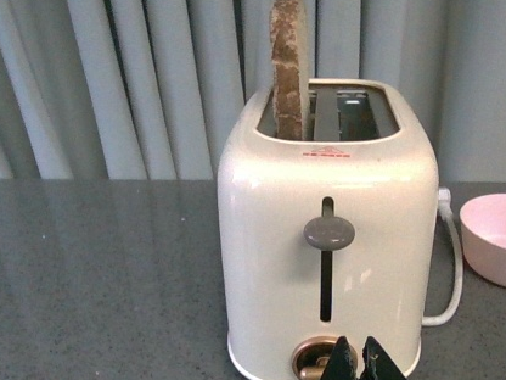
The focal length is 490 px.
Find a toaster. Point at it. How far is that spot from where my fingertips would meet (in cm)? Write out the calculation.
Where the fingertips would meet: at (345, 344), depth ≈ 10.2 cm
Toaster: at (329, 213), depth ≈ 24.6 cm
Ahead = object depth - fingertip depth = 24.6 - 10.2 = 14.4 cm
Right of the fingertips ≈ 0.4 cm
Down from the fingertips ≈ -3.6 cm
Straight-line distance = sqrt(ahead^2 + right^2 + down^2) = sqrt(14.4^2 + 0.4^2 + (-3.6)^2) = 14.8 cm
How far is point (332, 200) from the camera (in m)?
0.246
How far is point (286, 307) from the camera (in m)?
0.277
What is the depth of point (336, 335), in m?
0.286
